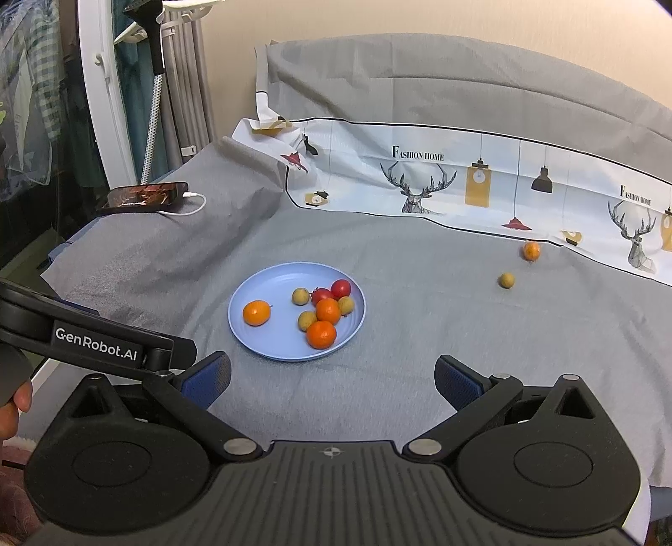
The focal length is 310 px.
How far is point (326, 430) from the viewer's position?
312mm

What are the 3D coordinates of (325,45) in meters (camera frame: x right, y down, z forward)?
(-0.021, -0.592, 0.624)

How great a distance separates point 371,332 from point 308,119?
56.2 centimetres

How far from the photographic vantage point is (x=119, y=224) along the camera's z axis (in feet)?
1.21

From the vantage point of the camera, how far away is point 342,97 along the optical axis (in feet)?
2.16

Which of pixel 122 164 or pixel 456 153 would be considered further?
pixel 122 164

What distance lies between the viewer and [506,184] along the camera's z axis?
2.066 ft

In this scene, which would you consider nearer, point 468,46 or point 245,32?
point 468,46

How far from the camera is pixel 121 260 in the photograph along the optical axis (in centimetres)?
33.6

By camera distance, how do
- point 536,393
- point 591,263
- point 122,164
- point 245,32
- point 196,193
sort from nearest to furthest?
1. point 536,393
2. point 196,193
3. point 591,263
4. point 245,32
5. point 122,164

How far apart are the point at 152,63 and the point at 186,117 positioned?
26.0 centimetres

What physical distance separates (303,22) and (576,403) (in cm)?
104.9

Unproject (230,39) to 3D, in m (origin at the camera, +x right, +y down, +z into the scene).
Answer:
(-0.354, -0.828, 0.794)

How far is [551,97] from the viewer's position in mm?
495

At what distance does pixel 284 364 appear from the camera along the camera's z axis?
379 millimetres

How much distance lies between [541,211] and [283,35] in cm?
89.2

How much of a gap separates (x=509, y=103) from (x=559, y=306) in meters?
0.46

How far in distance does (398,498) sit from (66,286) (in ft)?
1.36

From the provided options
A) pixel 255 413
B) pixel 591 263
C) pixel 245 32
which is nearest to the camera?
pixel 255 413

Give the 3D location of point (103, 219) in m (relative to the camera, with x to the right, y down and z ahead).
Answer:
(-0.343, -0.092, 0.369)

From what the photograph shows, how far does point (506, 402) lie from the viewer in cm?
7.1

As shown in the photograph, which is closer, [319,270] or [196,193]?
[196,193]

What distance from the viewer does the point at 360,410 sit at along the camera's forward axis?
1.080 ft
